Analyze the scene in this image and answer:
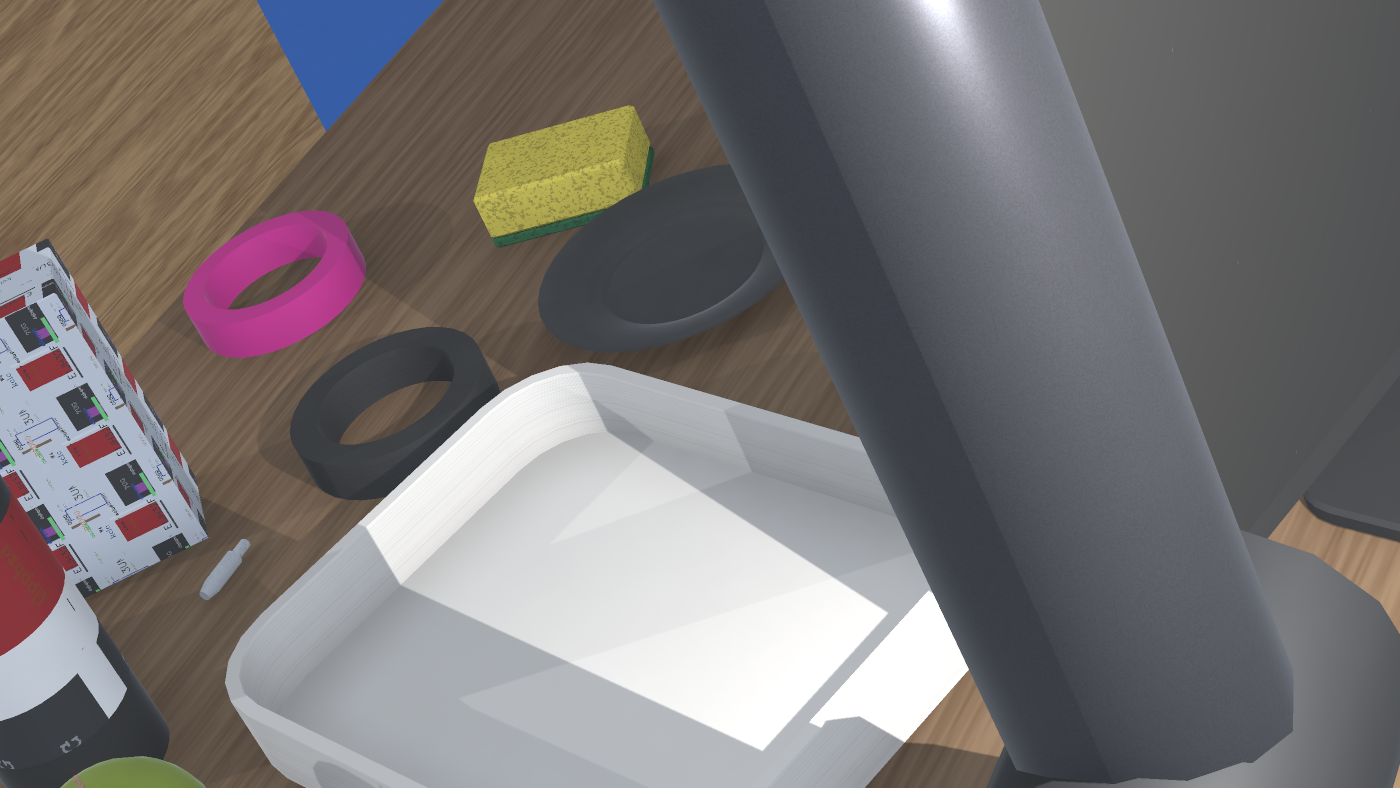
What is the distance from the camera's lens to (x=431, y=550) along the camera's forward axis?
1287mm

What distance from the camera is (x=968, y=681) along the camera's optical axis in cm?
109.3

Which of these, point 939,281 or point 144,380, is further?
point 144,380

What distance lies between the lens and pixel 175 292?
3.063 metres

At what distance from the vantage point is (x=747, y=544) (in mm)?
1207

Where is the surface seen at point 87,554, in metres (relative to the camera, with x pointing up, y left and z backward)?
(-0.080, 0.307, -1.359)

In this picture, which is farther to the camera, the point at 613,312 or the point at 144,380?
the point at 144,380

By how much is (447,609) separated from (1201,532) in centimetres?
61.2

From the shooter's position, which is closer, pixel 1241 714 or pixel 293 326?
pixel 1241 714

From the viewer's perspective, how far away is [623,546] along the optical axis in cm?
123.9

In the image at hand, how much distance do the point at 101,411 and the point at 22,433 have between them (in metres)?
0.039

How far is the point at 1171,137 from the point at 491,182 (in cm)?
68.5

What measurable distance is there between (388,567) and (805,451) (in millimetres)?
212

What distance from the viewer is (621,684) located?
3.820 ft

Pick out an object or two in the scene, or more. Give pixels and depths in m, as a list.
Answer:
- tray (606, 607): 1.209 m
- plug (224, 570): 1.333 m

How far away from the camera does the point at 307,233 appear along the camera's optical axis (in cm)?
154.8

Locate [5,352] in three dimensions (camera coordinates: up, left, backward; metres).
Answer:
(0.020, 0.330, -1.292)

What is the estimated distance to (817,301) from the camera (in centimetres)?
64.8
